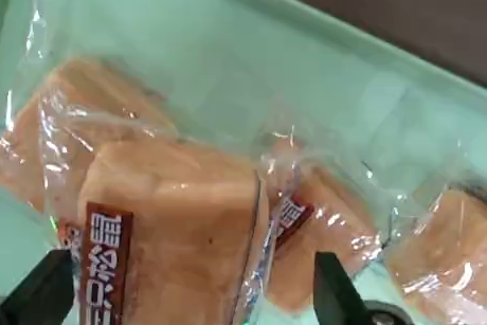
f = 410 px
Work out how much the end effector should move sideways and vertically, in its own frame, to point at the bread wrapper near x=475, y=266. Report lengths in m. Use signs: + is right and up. [0.146, -0.033]
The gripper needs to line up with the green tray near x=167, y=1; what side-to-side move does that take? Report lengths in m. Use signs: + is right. -0.020
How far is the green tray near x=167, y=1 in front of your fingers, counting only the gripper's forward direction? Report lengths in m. 0.075
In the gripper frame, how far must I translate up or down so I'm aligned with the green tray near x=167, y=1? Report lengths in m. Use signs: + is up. 0.107
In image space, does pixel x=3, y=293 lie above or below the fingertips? below
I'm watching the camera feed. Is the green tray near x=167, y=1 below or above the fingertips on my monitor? above
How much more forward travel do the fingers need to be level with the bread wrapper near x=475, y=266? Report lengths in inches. 2.4
